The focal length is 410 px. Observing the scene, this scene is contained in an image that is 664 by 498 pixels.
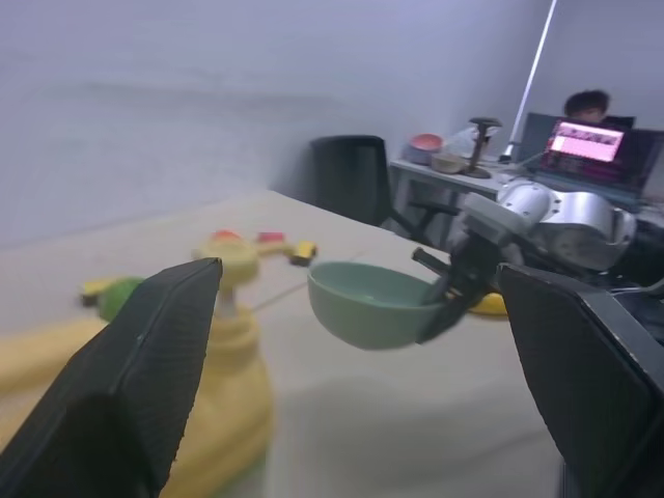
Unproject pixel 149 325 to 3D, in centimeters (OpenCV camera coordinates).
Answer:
(-2.9, 1.2, 6.4)

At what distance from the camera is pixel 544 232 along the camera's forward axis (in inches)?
14.55

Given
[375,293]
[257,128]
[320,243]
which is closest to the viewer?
[375,293]

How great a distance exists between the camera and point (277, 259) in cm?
69.4

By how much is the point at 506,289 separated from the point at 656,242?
0.369 meters

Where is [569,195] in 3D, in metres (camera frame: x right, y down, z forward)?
(0.226, -0.053, 0.387)

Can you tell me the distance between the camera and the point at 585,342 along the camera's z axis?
0.068 metres

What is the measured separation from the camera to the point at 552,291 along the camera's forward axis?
7.8 cm

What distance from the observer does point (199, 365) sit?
0.085 meters

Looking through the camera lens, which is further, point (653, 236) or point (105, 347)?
point (653, 236)

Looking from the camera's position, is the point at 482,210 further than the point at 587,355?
Yes

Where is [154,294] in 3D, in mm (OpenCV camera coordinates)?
(-32, 8, 73)

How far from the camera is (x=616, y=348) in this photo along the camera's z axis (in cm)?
6.2

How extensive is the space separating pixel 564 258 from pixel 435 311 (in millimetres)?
142

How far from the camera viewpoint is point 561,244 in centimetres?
37.1

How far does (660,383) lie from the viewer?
0.057m

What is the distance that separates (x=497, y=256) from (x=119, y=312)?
32.7 centimetres

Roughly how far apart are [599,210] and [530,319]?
35.5 cm

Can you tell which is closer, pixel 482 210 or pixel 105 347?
pixel 105 347

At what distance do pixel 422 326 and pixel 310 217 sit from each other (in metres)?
0.576

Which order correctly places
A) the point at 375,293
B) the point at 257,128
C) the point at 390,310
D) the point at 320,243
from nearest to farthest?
the point at 390,310, the point at 375,293, the point at 320,243, the point at 257,128

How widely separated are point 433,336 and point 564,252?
0.149m

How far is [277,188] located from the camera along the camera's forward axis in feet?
3.500
